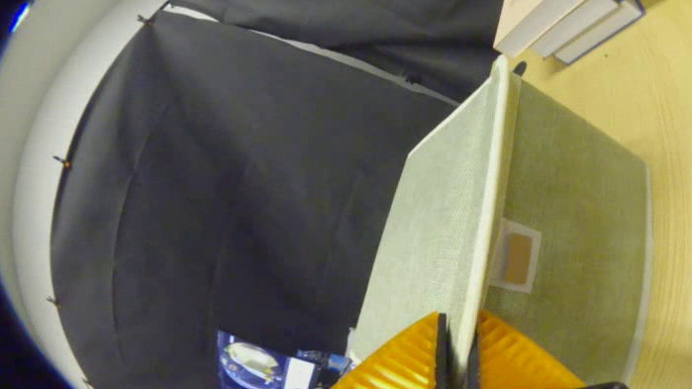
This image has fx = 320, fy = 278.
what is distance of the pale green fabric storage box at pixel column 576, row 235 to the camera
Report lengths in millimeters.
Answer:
Looks like 149 mm.
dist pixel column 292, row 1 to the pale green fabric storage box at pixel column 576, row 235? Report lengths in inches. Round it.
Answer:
The distance is about 42 in.
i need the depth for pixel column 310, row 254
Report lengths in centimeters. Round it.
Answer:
Approximately 108 cm.
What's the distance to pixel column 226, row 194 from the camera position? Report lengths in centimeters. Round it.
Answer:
106 cm.
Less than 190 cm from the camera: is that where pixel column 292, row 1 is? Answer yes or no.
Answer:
yes
